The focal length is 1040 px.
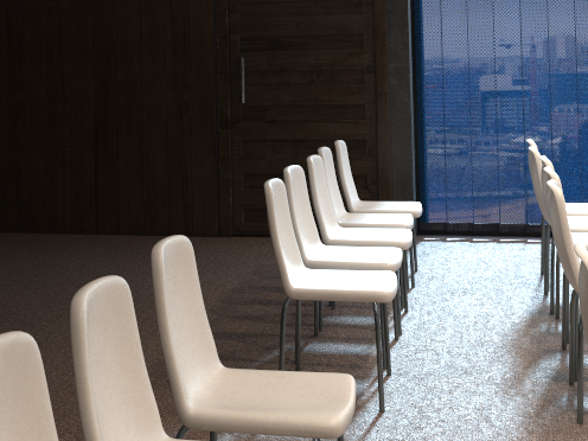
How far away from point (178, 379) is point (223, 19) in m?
5.91

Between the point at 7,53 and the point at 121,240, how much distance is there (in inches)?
75.6

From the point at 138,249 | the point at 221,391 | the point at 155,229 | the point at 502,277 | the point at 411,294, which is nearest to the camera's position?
the point at 221,391

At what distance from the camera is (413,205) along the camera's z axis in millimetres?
7026

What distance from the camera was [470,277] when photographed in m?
7.04

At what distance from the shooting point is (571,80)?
8.30m

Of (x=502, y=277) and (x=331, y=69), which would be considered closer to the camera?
(x=502, y=277)

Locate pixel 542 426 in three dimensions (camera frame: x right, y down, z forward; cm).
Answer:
(94, 76, 428)

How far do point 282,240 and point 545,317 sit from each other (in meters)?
1.94

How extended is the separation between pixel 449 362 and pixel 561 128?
3.75 meters

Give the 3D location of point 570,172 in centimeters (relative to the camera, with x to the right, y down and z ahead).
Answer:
(216, -39, 840)

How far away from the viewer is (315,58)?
8.39 meters

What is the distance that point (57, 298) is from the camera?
6.49 meters

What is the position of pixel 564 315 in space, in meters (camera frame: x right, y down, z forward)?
(1.30, 0.44, 5.32)

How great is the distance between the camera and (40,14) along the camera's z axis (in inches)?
343

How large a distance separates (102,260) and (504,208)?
10.4 feet

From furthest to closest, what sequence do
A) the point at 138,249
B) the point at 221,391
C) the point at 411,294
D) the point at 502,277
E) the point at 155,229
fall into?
the point at 155,229 > the point at 138,249 > the point at 502,277 > the point at 411,294 > the point at 221,391

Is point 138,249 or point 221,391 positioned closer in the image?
point 221,391

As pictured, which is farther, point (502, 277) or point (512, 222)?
point (512, 222)

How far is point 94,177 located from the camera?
28.9ft

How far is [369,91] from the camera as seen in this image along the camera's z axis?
8.35m

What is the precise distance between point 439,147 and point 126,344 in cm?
619

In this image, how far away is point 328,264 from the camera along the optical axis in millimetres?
5052
